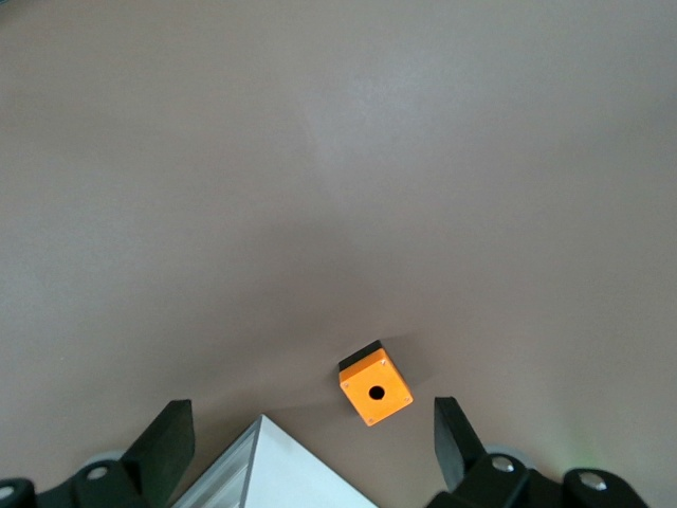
Input: Can you tell if the spot at pixel (x=50, y=301) is more than 40 centimetres away from the camera? Answer yes or no.
Output: Yes.
Input: Range to the spot at pixel (x=280, y=248)?
Output: 56.4 centimetres.
Input: What is the true 3D distance from the spot at pixel (x=479, y=401) to the spot at pixel (x=106, y=37)?
Output: 71.5 centimetres.
Input: what is distance of the spot at pixel (x=153, y=415) to the camera
Output: 60.7 centimetres.
Input: I want to know how far the spot at pixel (x=479, y=401) is from the camera.
Output: 62.3 centimetres.
Input: What's the distance to the spot at pixel (x=273, y=435) from the camera position?
Output: 58.5 centimetres.
Input: Along the viewing direction, how far away is the spot at pixel (x=106, y=37)?
Output: 50.3 centimetres.
Input: For this image, determine the depth of the spot at pixel (x=580, y=171).
Output: 55.4 centimetres.
